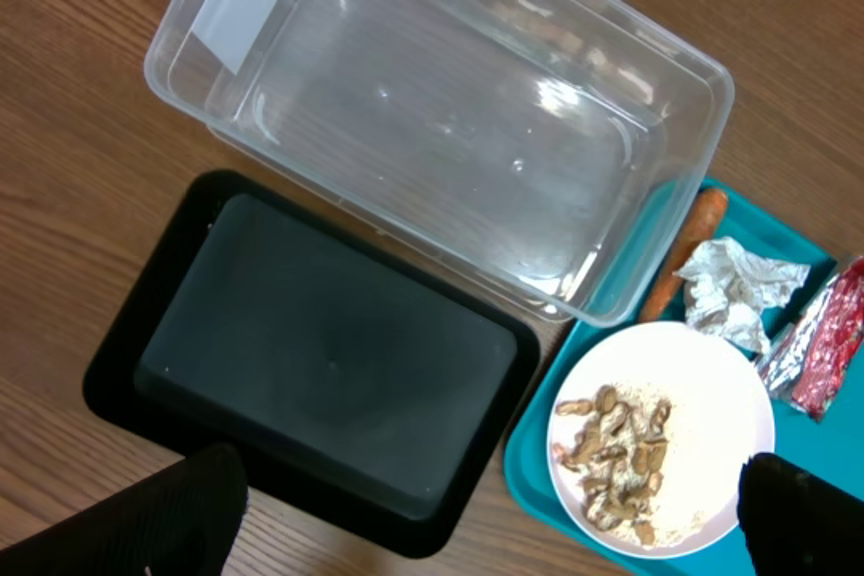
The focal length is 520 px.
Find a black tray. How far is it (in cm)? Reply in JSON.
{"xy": [292, 349], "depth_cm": 38.7}
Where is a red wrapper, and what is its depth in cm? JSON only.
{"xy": [804, 367], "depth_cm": 40.6}
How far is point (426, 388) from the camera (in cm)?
39.9
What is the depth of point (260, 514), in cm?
38.1
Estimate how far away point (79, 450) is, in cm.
37.0
